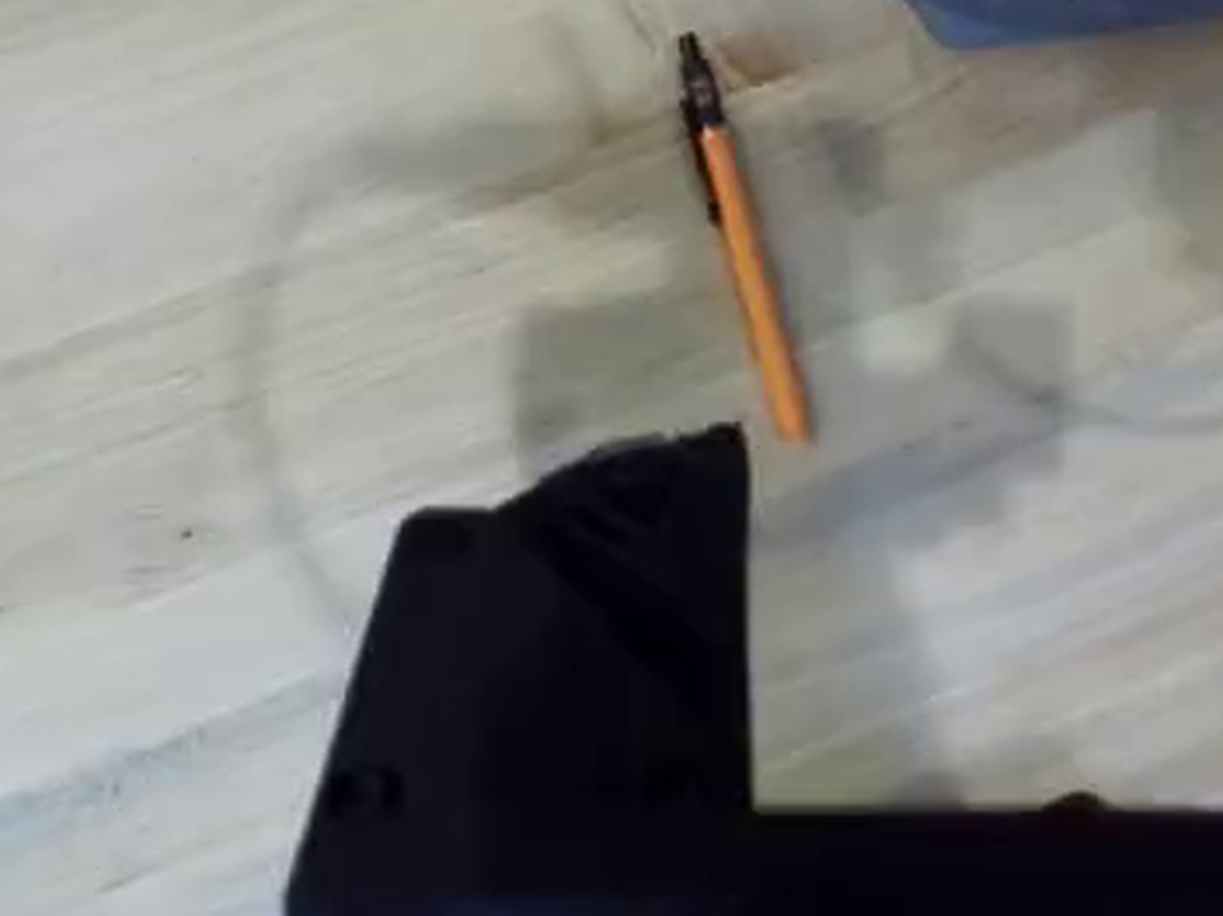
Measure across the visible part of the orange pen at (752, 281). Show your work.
Real size ~ 14.3 cm
Endpoints: (683, 40), (797, 439)
Size in pixels = sqrt((797 - 683)**2 + (439 - 40)**2) = 415 px
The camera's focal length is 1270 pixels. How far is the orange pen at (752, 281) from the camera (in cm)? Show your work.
Depth = focal length * real size / size in pixels = 1270 * 14.3 / 415 = 43.8 cm
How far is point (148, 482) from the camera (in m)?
0.430
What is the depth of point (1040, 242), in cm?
46.0
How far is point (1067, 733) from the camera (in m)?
0.477
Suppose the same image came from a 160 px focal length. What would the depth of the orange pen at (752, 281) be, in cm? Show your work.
Depth = focal length * real size / size in pixels = 160 * 14.3 / 415 = 5.5 cm
